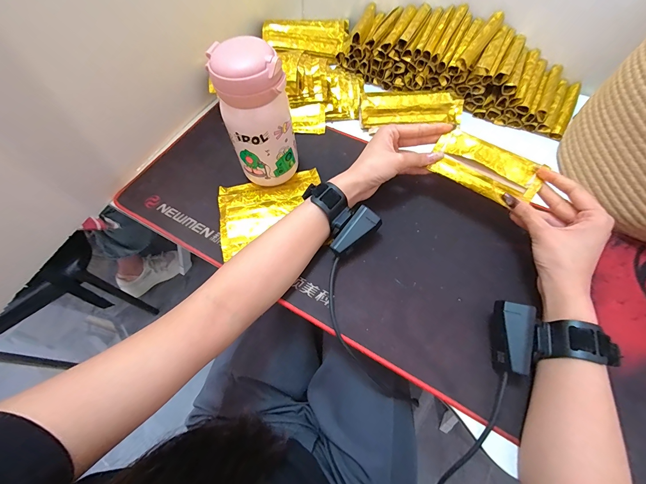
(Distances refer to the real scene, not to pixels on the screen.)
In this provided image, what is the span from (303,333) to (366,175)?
248mm

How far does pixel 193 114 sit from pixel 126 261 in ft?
2.51

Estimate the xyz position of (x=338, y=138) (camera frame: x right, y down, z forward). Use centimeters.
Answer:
(2.6, -17.2, 48.9)

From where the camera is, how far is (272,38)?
0.55 meters

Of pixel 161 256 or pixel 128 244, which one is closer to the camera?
pixel 128 244

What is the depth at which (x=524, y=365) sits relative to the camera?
11.32 inches

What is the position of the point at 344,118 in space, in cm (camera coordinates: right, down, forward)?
(3.7, -21.7, 51.8)

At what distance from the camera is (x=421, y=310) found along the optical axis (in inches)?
13.89

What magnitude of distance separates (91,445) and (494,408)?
0.35 metres

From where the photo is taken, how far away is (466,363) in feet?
1.05

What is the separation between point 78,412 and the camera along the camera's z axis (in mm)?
204

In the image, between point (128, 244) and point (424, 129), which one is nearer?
point (424, 129)

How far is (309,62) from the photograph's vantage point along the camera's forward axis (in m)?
0.49

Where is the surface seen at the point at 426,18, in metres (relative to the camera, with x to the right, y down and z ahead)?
(0.179, -0.388, 0.511)

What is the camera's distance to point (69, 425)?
19.8 centimetres

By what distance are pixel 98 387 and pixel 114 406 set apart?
19mm

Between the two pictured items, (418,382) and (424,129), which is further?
(424,129)

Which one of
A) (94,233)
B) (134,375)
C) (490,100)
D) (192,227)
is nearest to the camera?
(134,375)

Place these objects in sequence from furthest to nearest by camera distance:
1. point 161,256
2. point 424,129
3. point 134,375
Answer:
1. point 161,256
2. point 424,129
3. point 134,375

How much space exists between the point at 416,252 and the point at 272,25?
0.50m

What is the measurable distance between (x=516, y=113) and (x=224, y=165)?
479 millimetres

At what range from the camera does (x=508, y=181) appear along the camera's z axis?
35.6 centimetres

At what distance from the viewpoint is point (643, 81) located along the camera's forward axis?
1.139 feet
